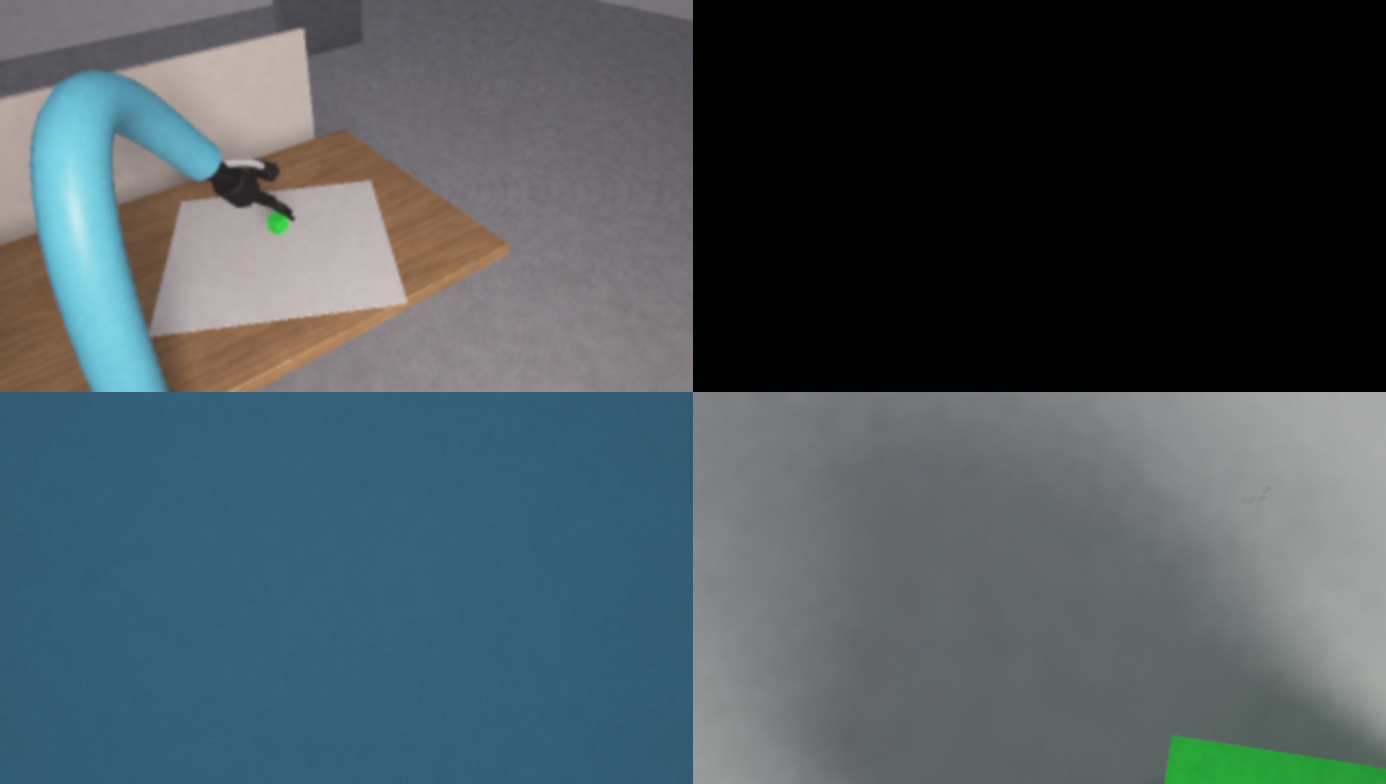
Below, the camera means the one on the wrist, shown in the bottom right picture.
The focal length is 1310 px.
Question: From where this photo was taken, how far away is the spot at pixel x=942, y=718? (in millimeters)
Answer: about 129 mm

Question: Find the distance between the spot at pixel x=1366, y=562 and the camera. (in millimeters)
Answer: about 129 mm

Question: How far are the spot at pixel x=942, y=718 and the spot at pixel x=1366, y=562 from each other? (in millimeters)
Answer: about 45 mm

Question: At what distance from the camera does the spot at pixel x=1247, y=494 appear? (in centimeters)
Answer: about 13.2 cm

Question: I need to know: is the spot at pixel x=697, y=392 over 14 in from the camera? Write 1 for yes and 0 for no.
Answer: 0

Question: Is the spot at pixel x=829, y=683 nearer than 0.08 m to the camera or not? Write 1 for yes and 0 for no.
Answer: 0

